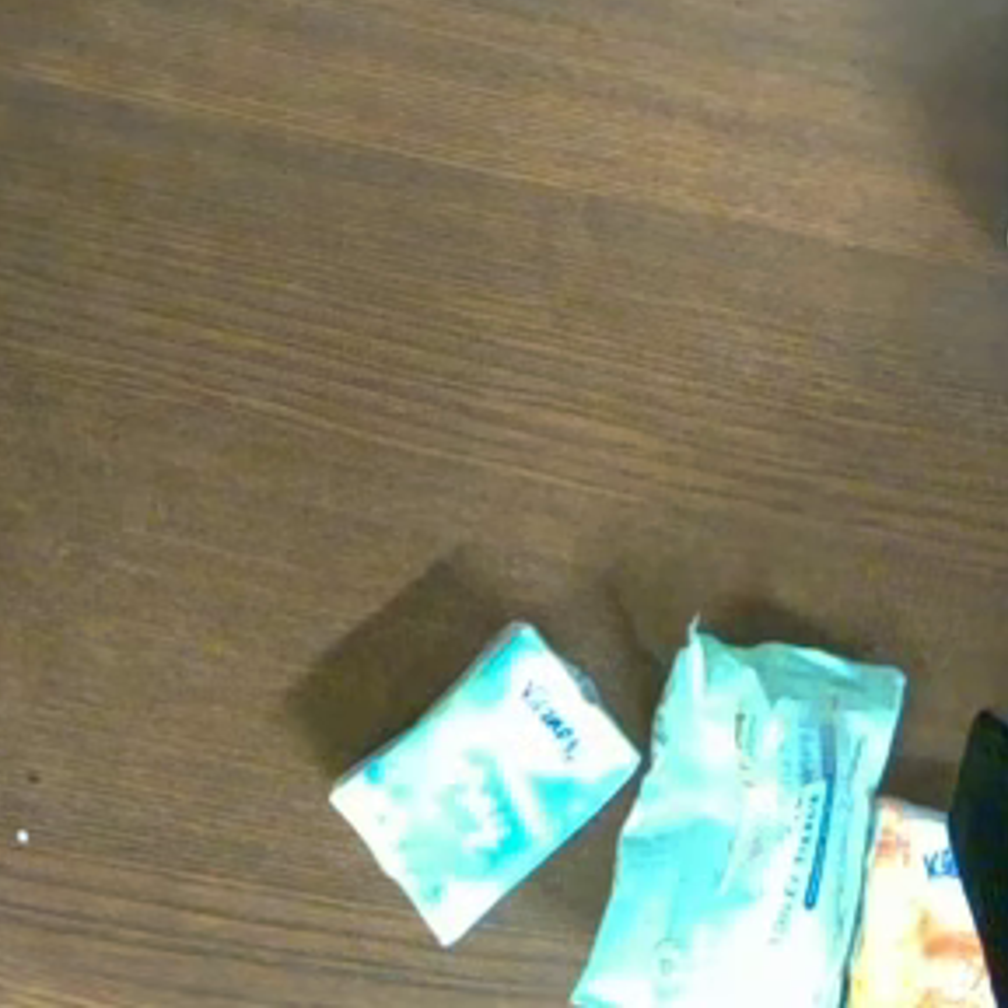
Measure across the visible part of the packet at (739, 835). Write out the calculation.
True size ≈ 6.2 cm
Edge pixels: (632, 814), (862, 860)
Size in the image = √((862 - 632)² + (860 - 814)²) = 235 px
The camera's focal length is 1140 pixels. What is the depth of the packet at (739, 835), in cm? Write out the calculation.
Distance from the camera = focal length · true size / size in the image = 1140 · 6.2 / 235 = 30.1 cm
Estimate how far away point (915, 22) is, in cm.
42.9
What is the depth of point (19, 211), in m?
0.396
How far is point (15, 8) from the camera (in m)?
0.420
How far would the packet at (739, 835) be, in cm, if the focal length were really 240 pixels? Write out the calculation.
Distance from the camera = focal length · true size / size in the image = 240 · 6.2 / 235 = 6.3 cm
